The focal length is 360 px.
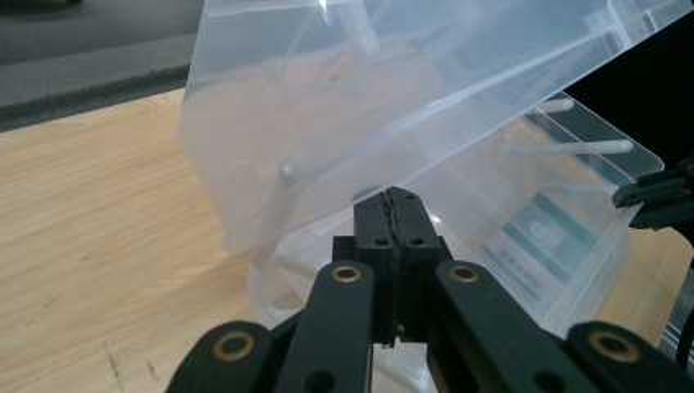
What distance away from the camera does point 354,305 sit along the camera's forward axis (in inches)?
2.51

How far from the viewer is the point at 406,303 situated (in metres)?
0.082

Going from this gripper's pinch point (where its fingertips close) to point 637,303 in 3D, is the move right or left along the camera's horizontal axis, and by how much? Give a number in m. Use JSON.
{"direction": "right", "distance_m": 0.330}

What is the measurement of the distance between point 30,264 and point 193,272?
130 mm

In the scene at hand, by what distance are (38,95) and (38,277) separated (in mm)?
1260

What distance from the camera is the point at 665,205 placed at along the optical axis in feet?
0.782

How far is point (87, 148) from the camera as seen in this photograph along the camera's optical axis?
0.378 m

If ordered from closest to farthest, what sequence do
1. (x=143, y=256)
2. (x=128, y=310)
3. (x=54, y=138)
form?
(x=128, y=310) < (x=143, y=256) < (x=54, y=138)

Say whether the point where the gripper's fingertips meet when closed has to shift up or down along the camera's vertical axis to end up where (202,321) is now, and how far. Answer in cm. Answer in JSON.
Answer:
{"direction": "down", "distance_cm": 9.8}

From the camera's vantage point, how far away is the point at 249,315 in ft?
1.013

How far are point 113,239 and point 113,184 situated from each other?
0.220 ft

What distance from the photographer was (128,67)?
1361mm

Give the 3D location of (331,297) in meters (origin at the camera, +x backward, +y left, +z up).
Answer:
(-0.066, 0.003, -0.019)

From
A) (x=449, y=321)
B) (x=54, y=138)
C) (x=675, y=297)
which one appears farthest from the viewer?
(x=675, y=297)

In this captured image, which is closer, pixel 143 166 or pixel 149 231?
pixel 149 231

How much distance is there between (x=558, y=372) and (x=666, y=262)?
575 mm

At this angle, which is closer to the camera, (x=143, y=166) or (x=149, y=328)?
(x=149, y=328)

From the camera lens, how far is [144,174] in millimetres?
374

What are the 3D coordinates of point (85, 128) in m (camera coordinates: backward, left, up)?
(-0.393, 0.292, 0.076)

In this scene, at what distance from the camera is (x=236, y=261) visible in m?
0.337

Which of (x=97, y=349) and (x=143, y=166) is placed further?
(x=143, y=166)

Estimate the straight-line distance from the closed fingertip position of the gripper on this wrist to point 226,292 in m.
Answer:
0.248

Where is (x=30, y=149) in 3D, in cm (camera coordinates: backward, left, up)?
(-36.2, 32.6, 4.8)

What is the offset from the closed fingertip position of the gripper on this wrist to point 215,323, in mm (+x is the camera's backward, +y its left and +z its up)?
(-185, 121, -99)

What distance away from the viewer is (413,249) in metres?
0.080

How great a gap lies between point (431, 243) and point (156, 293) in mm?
296
